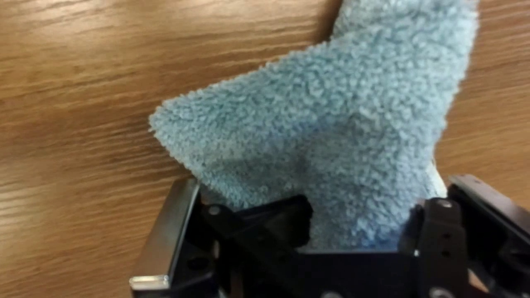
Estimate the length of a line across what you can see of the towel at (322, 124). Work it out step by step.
Actual size ≈ 12.5 cm
Edge pixels: (150, 124), (445, 124)
Size in pixels = 445 - 150 = 295 px
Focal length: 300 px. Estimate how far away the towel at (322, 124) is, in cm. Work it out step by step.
Depth = focal length * actual size / size in pixels = 300 * 12.5 / 295 = 12.7 cm
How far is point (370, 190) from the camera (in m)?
0.128
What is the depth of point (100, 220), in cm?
15.3
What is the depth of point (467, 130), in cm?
16.1
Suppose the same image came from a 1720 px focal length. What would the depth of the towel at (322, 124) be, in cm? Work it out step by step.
Depth = focal length * actual size / size in pixels = 1720 * 12.5 / 295 = 72.9 cm
